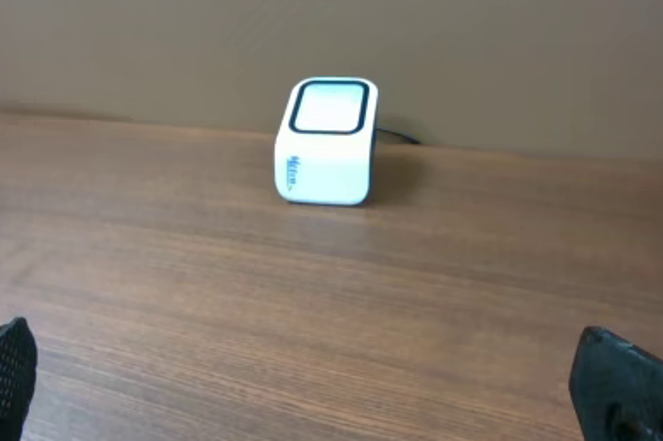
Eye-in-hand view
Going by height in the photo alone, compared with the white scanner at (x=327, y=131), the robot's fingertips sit lower.
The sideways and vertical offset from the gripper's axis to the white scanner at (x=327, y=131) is 2 cm right and 13 cm down.
